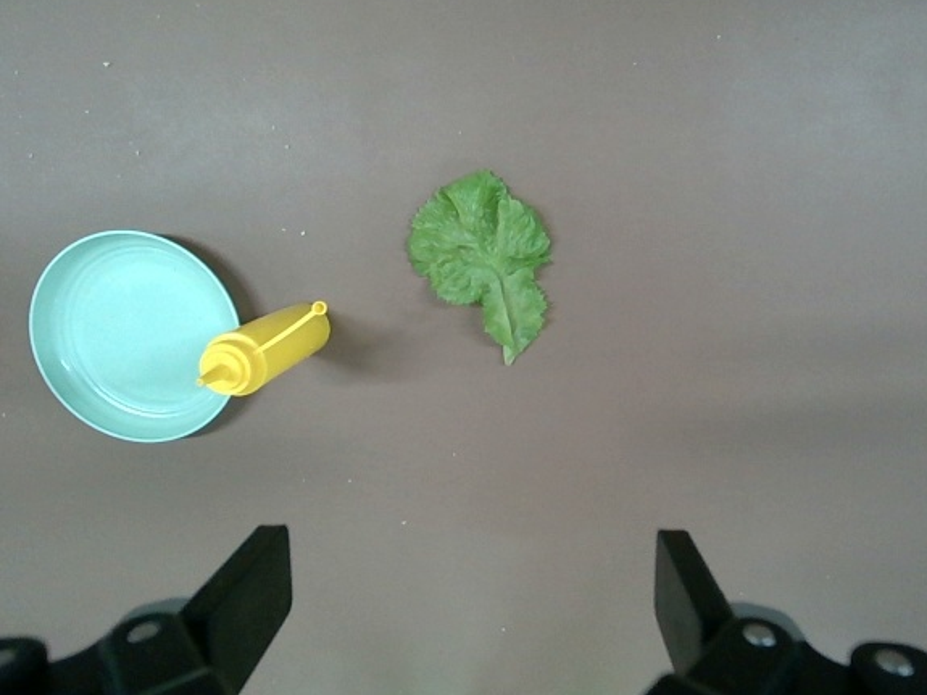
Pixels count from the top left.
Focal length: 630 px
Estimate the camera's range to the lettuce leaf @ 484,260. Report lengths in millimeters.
548 mm.
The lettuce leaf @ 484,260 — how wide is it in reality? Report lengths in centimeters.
Just about 14.4 cm.
